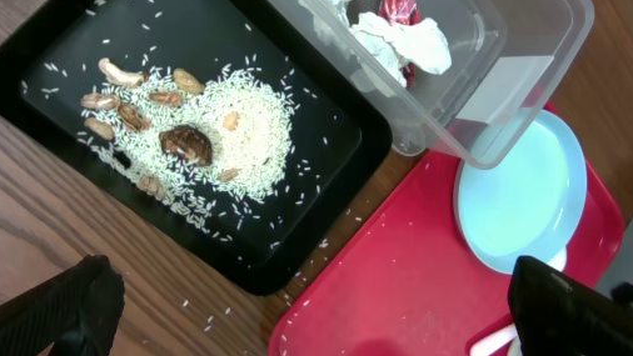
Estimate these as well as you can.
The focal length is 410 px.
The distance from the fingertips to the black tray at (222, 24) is 0.286 metres.
